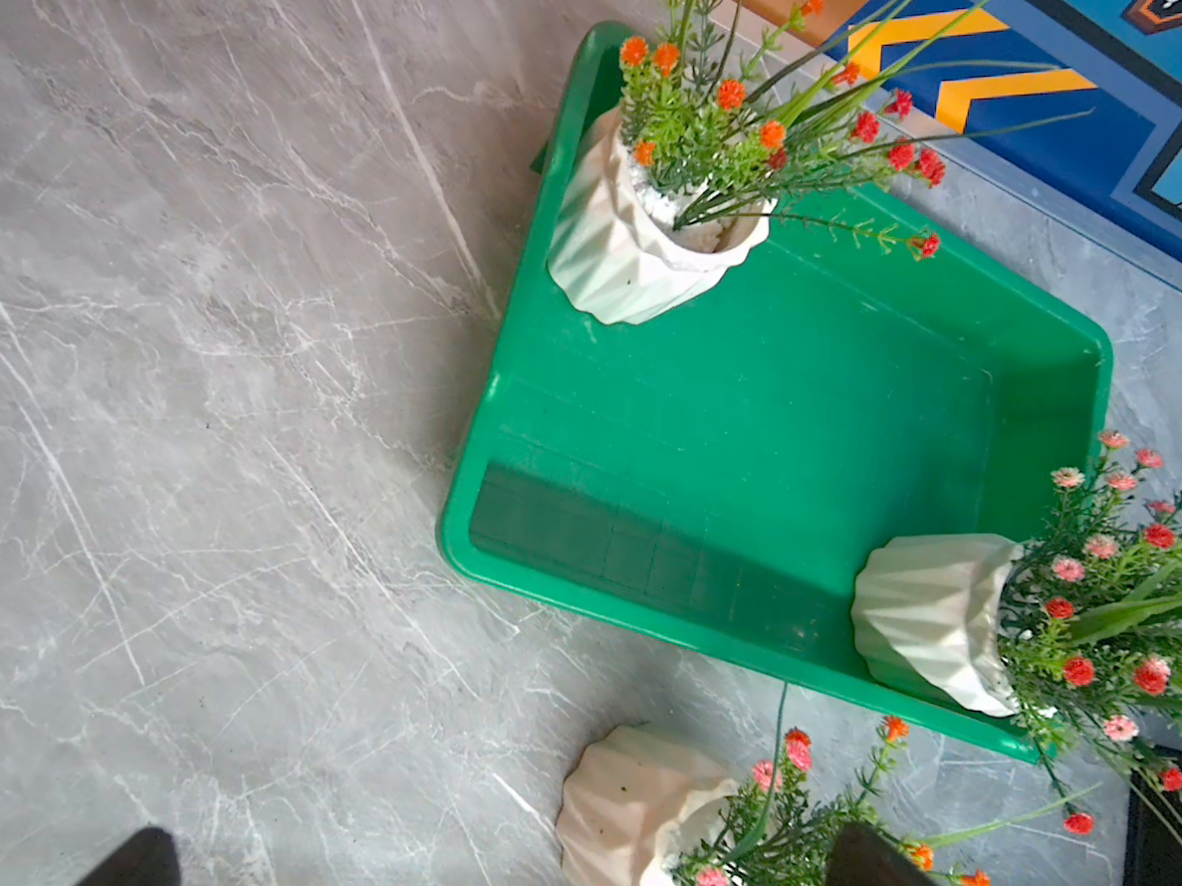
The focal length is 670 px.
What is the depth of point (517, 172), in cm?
35.7
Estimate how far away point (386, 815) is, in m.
0.314
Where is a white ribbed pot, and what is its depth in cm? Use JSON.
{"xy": [929, 586], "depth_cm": 36.3}
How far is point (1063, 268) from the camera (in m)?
0.494
